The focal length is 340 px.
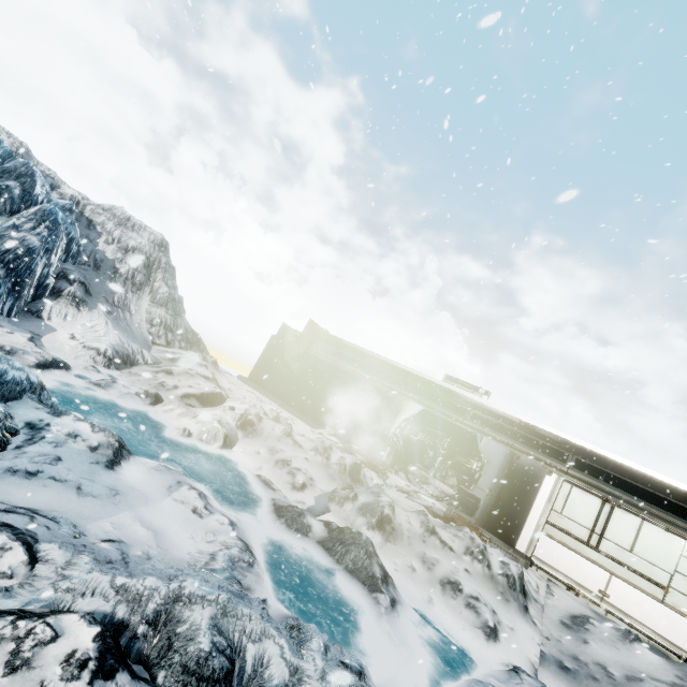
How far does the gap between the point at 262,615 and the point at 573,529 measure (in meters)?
10.6

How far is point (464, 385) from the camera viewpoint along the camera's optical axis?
18922 millimetres

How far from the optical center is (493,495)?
1155 centimetres

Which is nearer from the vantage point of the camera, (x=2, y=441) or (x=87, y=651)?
(x=87, y=651)

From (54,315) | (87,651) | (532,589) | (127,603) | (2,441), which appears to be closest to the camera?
(87,651)

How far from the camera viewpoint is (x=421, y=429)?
21.9m

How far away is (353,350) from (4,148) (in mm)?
16673

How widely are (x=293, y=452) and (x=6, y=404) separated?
21.5 ft

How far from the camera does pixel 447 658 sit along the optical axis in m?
5.89

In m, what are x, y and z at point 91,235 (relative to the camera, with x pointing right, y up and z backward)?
(-11.62, 4.98, -15.85)

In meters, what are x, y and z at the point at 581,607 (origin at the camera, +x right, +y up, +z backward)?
(6.31, -6.99, -9.12)

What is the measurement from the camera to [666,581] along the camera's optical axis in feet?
29.9

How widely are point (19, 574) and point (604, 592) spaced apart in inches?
511

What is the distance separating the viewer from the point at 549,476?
11180 millimetres

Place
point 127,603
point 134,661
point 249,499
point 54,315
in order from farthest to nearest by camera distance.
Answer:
point 54,315
point 249,499
point 127,603
point 134,661

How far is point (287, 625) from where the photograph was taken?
4176 mm

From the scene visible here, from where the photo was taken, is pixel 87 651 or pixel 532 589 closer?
pixel 87 651

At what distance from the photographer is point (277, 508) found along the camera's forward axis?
289 inches

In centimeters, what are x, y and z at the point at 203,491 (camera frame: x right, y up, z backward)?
(-271, -286, -665)

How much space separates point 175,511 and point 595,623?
9.69 meters

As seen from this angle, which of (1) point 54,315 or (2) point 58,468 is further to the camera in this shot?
(1) point 54,315

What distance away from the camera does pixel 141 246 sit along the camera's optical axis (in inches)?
662

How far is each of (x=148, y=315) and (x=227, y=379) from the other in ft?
15.7
